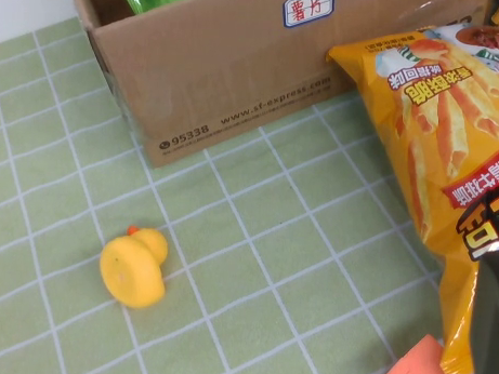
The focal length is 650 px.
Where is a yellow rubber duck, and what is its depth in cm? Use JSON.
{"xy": [133, 258], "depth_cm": 42.5}
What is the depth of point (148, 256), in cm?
43.0
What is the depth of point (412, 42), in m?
0.461
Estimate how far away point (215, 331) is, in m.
0.430
